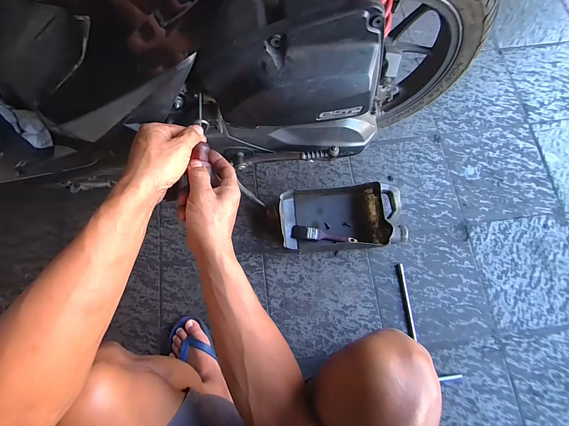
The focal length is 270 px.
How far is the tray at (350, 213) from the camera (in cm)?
75.0
